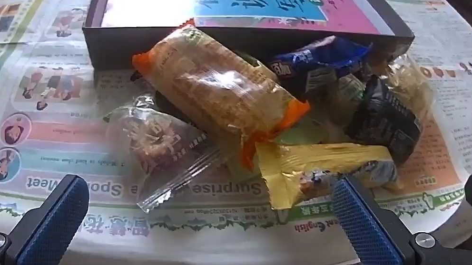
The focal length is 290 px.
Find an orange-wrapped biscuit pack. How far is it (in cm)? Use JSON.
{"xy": [229, 97], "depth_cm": 15.6}
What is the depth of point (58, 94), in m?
0.199
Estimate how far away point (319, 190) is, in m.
0.138
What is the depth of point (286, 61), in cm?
18.4
